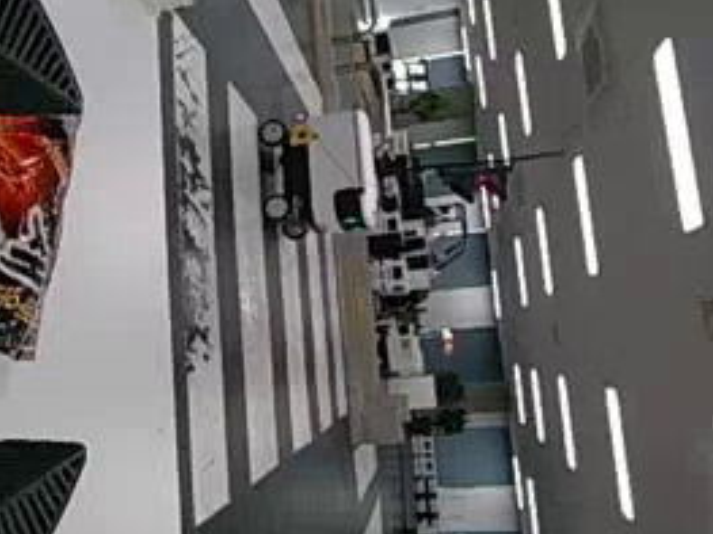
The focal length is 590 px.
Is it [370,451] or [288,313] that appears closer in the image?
[288,313]

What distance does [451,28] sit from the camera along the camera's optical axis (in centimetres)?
1200.5

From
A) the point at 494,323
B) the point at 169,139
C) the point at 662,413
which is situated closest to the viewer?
the point at 169,139

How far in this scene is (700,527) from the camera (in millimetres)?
4292

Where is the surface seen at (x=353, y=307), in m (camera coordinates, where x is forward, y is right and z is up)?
(7.102, -0.054, -0.491)

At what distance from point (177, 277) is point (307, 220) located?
1634 millimetres

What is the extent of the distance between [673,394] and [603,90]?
2663mm

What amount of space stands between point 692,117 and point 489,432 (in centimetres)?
1039.0

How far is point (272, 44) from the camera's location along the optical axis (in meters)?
4.60

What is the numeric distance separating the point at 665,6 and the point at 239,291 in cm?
337.0

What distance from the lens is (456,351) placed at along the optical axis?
13.20 meters

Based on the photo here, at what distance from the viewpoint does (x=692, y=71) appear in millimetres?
3795

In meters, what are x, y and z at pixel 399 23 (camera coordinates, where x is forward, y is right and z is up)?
(12.215, 0.849, 4.992)

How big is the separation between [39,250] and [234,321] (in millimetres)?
2768

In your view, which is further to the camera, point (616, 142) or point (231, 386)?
point (616, 142)

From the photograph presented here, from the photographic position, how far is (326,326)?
5625 mm

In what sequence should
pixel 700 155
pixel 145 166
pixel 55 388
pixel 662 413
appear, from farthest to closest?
pixel 662 413 → pixel 700 155 → pixel 145 166 → pixel 55 388

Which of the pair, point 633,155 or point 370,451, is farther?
point 370,451

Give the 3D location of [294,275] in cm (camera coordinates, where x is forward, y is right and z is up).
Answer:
(447.2, -48.6, -6.4)

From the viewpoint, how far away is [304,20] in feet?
20.23

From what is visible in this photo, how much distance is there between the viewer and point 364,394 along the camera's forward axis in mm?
7061

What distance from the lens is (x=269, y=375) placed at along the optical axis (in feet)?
11.57

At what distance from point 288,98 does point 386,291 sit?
4.96m
